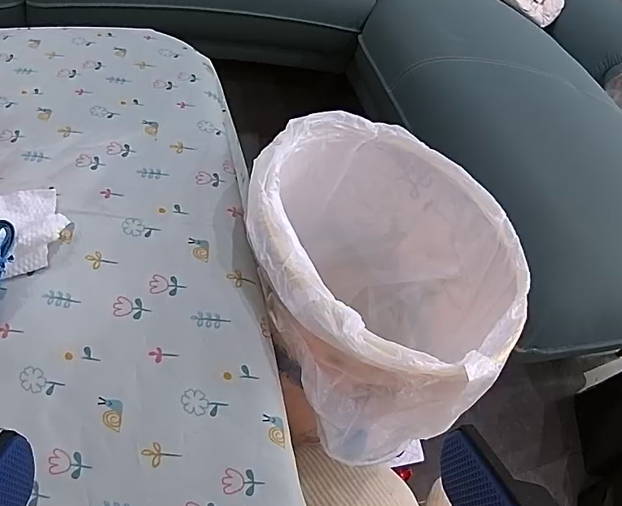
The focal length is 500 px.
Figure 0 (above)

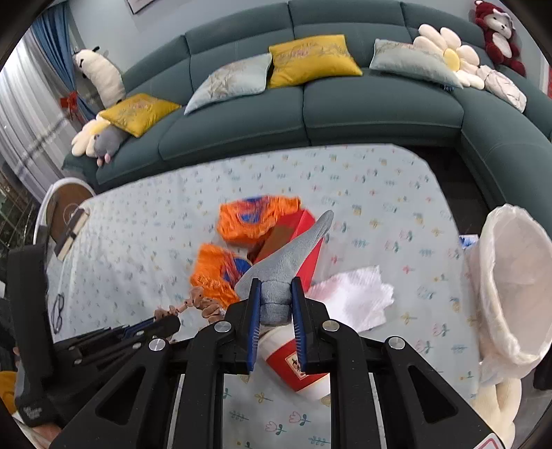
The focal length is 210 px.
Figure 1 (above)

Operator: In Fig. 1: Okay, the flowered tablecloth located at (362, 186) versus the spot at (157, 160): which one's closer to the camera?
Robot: flowered tablecloth located at (362, 186)
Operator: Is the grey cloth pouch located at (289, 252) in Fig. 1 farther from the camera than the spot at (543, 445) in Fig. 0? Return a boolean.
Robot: False
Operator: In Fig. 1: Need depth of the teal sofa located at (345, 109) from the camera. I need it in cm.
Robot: 68.5
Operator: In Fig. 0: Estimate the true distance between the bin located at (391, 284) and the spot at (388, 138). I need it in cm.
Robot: 17.0
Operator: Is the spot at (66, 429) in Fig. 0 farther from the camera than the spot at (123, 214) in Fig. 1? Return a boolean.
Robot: False
